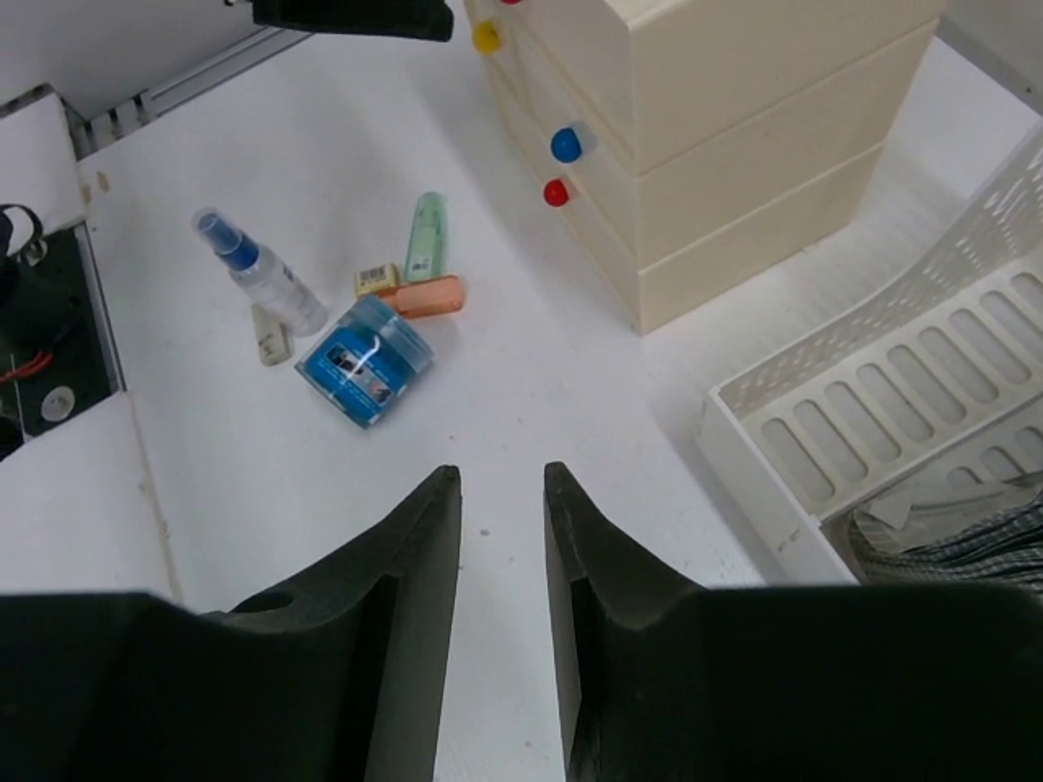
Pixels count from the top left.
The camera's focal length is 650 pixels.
The real-world distance between the orange highlighter at pixel column 435, row 297 and the blue canister at pixel column 364, row 365 is approximately 9 centimetres.
To grasp the blue canister, the gripper must open about 7 centimetres.
The distance between the camera and the orange highlighter comes out to 47 centimetres.
